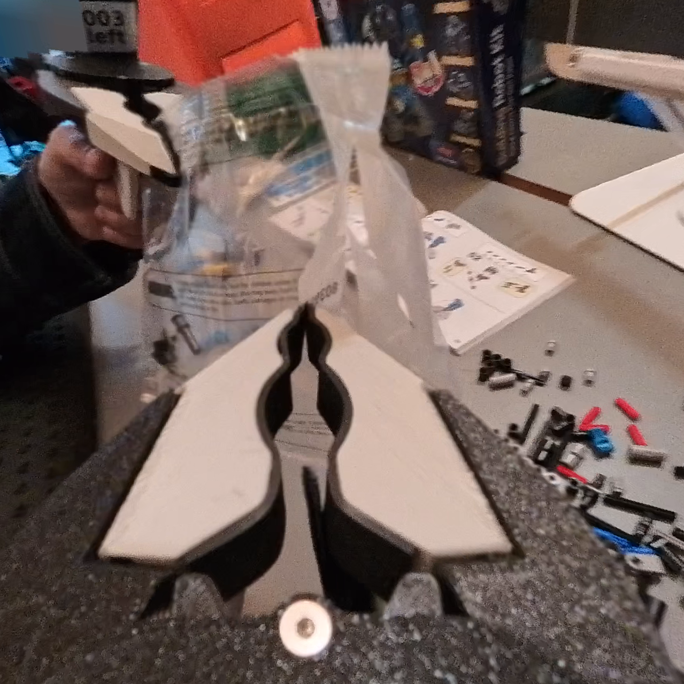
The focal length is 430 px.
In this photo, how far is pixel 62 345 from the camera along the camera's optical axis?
0.441 meters

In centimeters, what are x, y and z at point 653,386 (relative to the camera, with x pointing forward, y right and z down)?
(29.0, 19.5, 2.9)

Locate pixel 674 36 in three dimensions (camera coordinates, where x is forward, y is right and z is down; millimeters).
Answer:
(306, 215, -199)

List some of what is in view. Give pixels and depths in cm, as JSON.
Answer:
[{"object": "kit box", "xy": [436, 45], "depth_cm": 48.3}, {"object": "bag", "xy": [230, 195], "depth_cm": 16.7}, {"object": "torn white strip", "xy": [358, 151], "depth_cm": 13.4}, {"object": "orange case", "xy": [236, 6], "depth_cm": 78.2}]

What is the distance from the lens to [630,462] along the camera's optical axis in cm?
25.7

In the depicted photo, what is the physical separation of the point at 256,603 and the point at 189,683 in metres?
0.224

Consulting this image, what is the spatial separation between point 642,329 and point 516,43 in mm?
325

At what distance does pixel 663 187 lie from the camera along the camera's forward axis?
0.440 meters

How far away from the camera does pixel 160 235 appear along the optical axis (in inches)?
8.07

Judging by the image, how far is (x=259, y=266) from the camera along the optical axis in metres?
0.160

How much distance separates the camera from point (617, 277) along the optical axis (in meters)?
0.370

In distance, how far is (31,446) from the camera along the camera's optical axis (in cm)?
33.7

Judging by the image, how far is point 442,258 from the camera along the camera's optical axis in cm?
42.6
